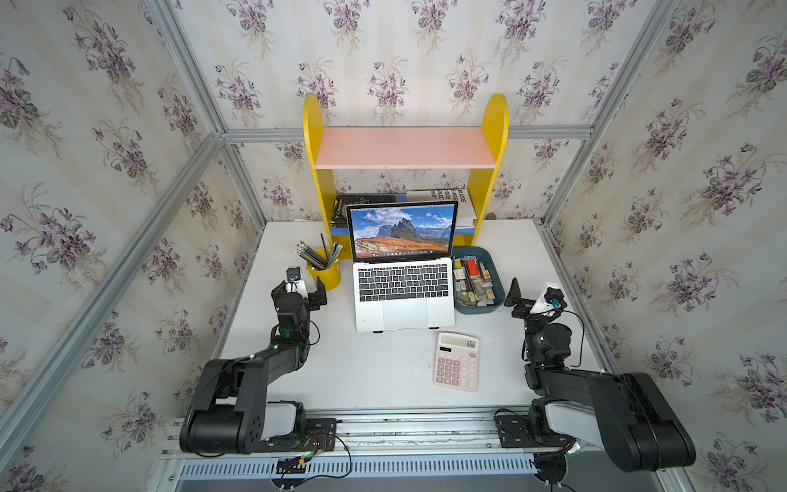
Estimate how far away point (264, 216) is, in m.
1.231
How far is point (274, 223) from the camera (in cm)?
124.1
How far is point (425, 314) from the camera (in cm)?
92.6
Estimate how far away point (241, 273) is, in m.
1.110
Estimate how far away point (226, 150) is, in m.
0.979
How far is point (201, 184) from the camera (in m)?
0.896
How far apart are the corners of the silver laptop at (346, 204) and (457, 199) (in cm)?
29.5
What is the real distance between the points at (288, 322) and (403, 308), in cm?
36.3
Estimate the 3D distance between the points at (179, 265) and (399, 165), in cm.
64.7
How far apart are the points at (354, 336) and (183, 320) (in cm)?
46.8
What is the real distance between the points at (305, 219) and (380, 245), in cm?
51.7
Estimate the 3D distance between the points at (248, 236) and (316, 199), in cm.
45.3
